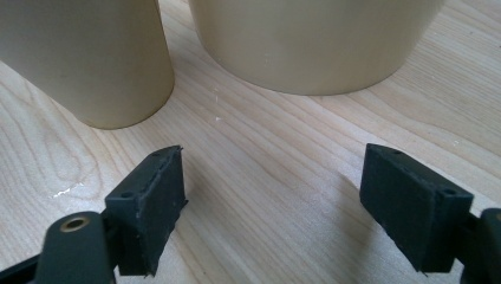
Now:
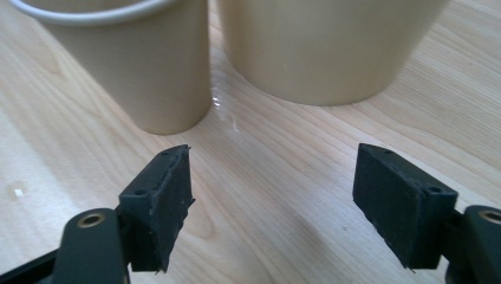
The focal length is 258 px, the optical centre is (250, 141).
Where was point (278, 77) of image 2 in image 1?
[252, 57]
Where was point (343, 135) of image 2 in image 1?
[335, 132]
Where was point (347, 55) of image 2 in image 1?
[339, 22]
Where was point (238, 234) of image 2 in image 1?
[185, 263]
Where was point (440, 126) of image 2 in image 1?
[462, 122]
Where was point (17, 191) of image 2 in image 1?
out of view
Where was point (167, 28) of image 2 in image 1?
out of view
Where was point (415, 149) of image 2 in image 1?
[429, 152]
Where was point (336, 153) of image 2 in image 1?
[325, 155]
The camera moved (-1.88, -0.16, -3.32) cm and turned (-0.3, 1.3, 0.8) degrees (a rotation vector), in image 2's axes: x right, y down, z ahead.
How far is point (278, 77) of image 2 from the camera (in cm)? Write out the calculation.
Match in image 1: (252, 57)
Lens distortion: small
Without the rotation = (252, 57) rotated by (0.3, -1.3, -0.8) degrees = (245, 56)
Shift in x = 245 - 278 = -33 px
Pixels from centre = 245 - 250 = -5 px
Depth = (focal length · move right - pixels from centre · move ahead) / shift = (258 · (-1.88) - (-5) · (-3.32)) / (-33) = (-485.04 - 16.6) / (-33) = -501.64 / (-33) = 15.2 cm
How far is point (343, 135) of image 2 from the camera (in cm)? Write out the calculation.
Match in image 1: (335, 132)
Lens distortion: small
Without the rotation = (335, 132) rotated by (0.3, -1.3, -0.8) degrees = (328, 130)
Shift in x = 328 - 343 = -15 px
Pixels from centre = 328 - 250 = 78 px
Depth = (focal length · move right - pixels from centre · move ahead) / shift = (258 · (-1.88) - 78 · (-3.32)) / (-15) = (-485.04 - (-258.96)) / (-15) = -226.08 / (-15) = 15.1 cm
